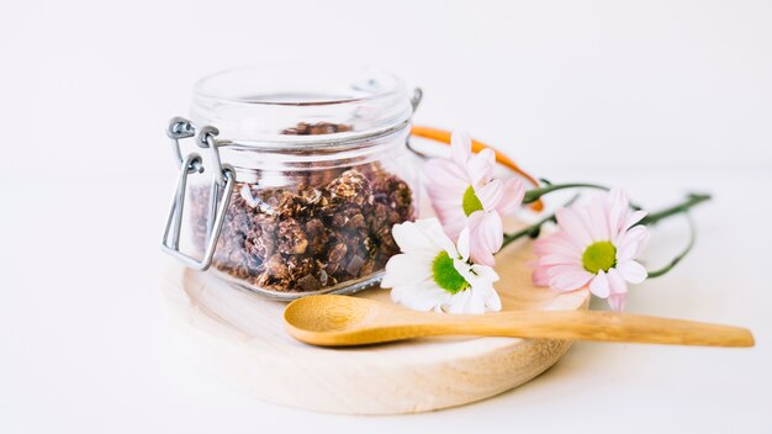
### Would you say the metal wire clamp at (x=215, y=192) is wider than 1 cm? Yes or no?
yes

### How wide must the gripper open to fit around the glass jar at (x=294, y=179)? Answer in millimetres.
Maybe 86 mm.

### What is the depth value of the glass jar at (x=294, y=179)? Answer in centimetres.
Around 43.5 cm.

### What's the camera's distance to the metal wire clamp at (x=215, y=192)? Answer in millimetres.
Somewhere near 442 mm.

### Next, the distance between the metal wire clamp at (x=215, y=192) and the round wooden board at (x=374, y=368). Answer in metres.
Looks like 0.096 m.

